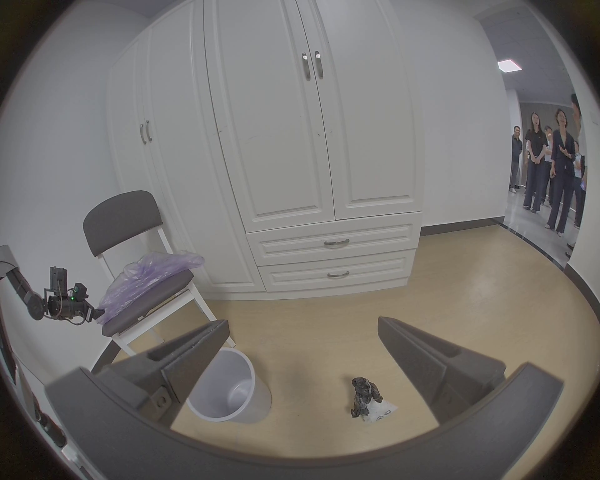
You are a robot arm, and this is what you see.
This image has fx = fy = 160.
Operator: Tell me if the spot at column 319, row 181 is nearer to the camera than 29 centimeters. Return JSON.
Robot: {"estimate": false}
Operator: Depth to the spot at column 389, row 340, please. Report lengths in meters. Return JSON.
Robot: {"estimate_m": 0.078}
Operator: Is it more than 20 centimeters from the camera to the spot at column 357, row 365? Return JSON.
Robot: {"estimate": true}
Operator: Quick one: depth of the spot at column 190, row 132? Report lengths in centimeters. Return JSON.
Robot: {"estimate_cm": 51.2}
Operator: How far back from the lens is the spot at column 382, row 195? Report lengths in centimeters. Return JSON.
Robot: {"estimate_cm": 59.5}
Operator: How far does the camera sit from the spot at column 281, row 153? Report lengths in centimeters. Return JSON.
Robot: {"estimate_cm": 55.3}
